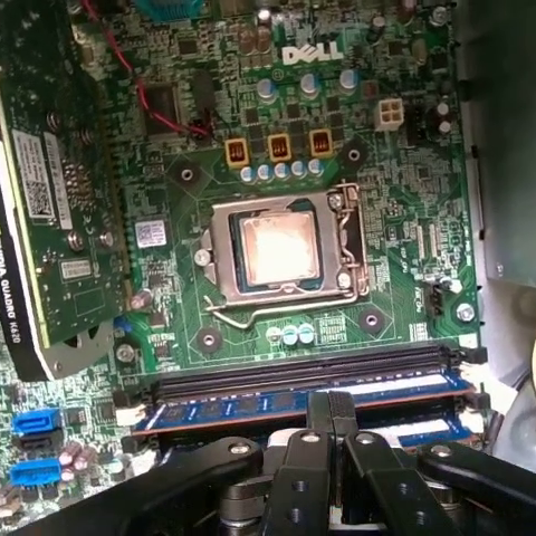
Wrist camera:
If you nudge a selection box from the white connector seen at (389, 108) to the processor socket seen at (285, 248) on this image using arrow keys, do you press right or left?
Left.
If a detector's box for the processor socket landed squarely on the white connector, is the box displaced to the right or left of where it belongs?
Right.
